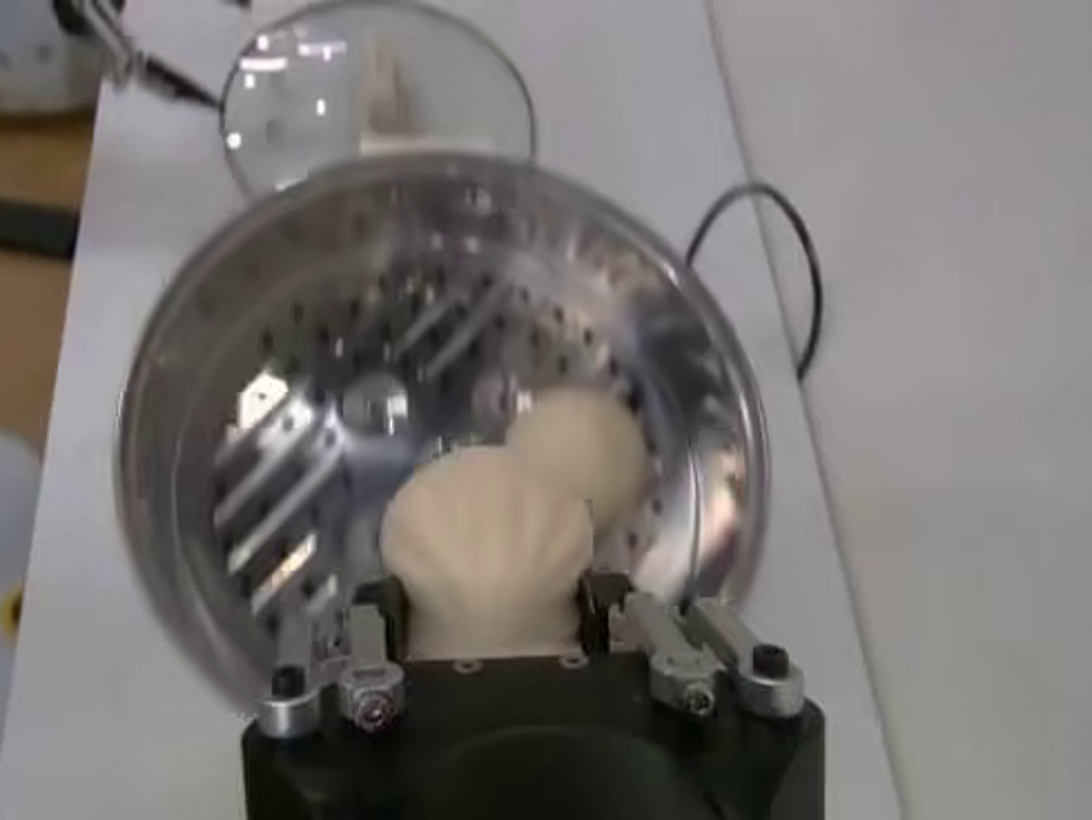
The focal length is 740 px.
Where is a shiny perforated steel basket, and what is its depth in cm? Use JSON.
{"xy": [429, 286], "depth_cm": 44.3}
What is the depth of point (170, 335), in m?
0.346
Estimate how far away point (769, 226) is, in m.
0.663
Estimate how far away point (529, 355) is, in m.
0.434
